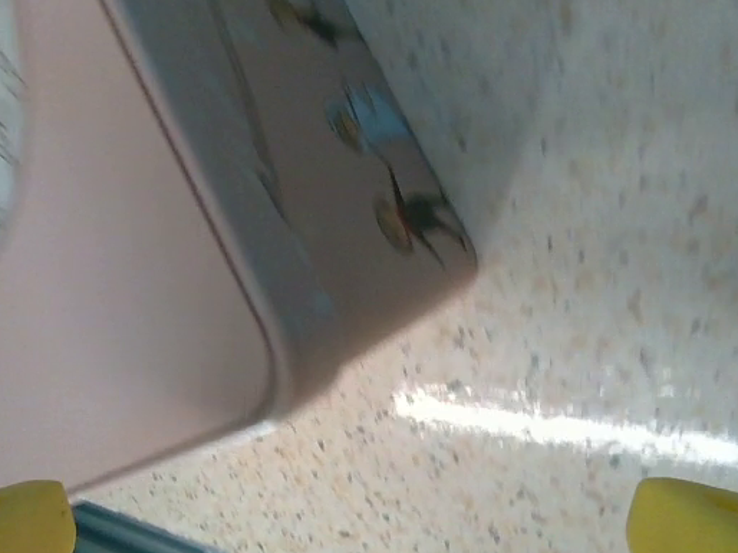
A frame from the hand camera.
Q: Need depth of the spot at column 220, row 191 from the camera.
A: Approx. 10 centimetres
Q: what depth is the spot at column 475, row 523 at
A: Approx. 18 centimetres
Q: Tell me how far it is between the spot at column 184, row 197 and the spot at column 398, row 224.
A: Approx. 6 centimetres
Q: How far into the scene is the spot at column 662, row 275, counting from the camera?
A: Approx. 14 centimetres
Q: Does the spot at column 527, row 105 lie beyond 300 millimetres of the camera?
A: No
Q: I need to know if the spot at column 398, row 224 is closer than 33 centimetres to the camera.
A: Yes
